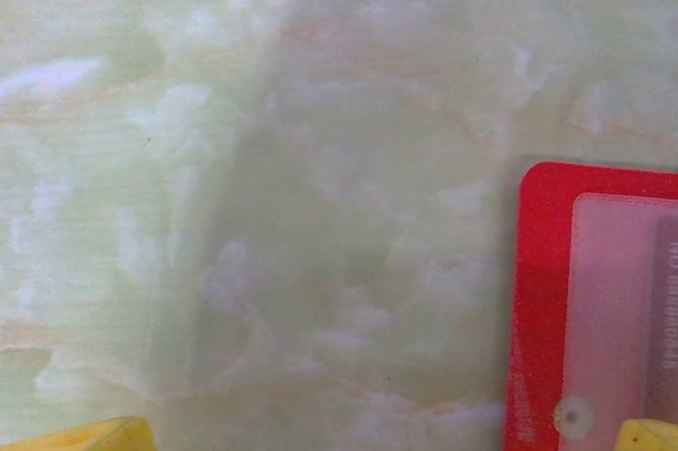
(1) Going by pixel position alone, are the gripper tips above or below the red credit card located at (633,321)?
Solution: In the photo, the gripper tips are below the red credit card located at (633,321).
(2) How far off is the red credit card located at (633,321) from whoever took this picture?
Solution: I'd say 10.5 cm.
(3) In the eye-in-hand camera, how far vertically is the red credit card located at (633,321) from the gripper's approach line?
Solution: Nudge it 1.1 cm up.
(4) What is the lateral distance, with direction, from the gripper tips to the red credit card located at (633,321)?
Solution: That's 5.7 cm right.
